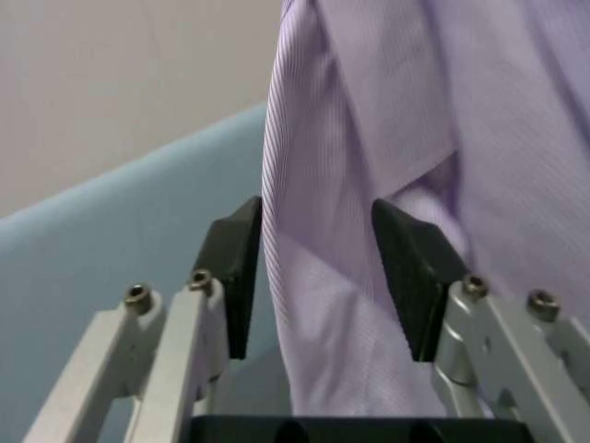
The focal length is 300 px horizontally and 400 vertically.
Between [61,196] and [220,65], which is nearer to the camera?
[61,196]

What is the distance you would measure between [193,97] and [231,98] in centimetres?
9.1

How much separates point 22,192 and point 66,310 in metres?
0.222

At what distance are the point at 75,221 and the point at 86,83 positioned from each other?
9.29 inches

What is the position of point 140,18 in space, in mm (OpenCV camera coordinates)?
(-324, -327, 636)

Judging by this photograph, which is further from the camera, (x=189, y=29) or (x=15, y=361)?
(x=189, y=29)

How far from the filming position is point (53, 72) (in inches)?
22.95

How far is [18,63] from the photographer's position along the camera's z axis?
22.06 inches

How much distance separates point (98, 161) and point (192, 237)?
250 mm

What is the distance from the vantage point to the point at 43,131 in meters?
0.585

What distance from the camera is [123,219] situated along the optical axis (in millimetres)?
538

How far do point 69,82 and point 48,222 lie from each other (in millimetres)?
233

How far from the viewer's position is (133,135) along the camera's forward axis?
25.61 inches

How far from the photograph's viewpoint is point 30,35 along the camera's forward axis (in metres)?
0.564

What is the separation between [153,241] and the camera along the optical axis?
0.558 metres

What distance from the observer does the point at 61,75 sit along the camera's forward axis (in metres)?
0.588

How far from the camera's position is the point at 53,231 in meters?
0.500

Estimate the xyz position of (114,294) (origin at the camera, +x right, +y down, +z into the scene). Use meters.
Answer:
(-0.320, 0.097, 0.537)

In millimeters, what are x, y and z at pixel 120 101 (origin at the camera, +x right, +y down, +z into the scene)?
(-367, -194, 635)

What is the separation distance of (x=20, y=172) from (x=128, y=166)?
21.5cm

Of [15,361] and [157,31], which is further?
[157,31]
